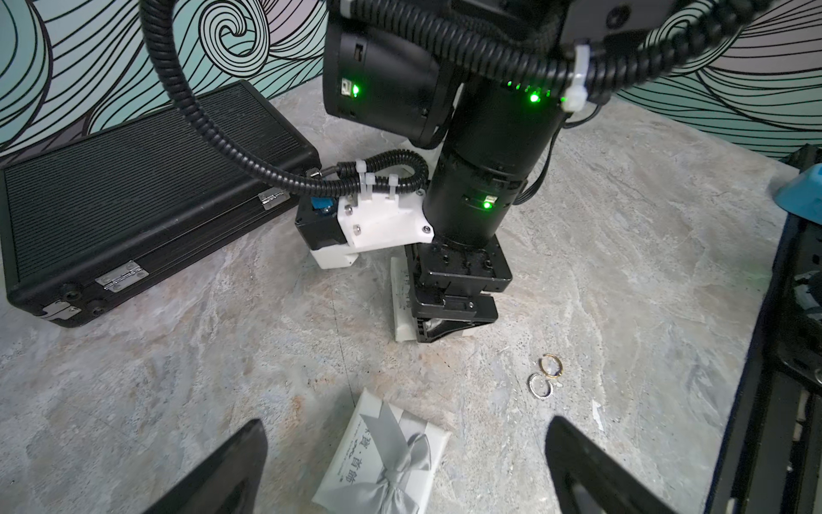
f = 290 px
<question>Left or right: which way must the jaws travel to line up with the black ribbed case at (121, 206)?</question>
<answer>left</answer>
<question>By how much, and which way, is the grey satin ribbon off to the side of the gripper?</question>
<answer>left: 0.9 inches</answer>
<question>Along the gripper's pointing direction, how far is the fingertip plane from the grey satin ribbon?</question>
<answer>1.6 inches</answer>
